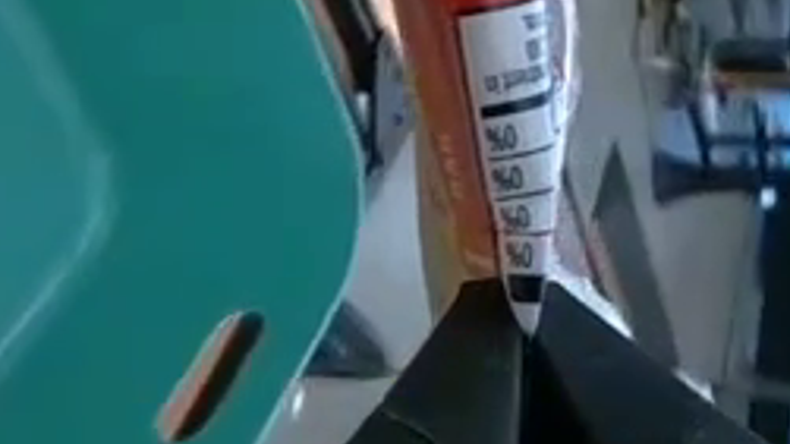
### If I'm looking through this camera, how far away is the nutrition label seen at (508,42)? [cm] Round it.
It's 9 cm away.

